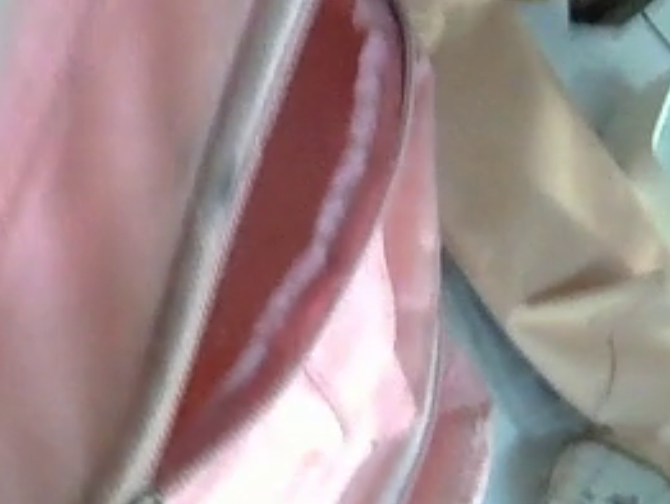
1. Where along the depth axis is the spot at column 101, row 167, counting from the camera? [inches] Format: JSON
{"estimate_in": 6.0}
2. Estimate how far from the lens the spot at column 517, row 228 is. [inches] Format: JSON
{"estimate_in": 16.0}
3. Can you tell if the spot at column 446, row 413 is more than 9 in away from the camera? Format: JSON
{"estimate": true}
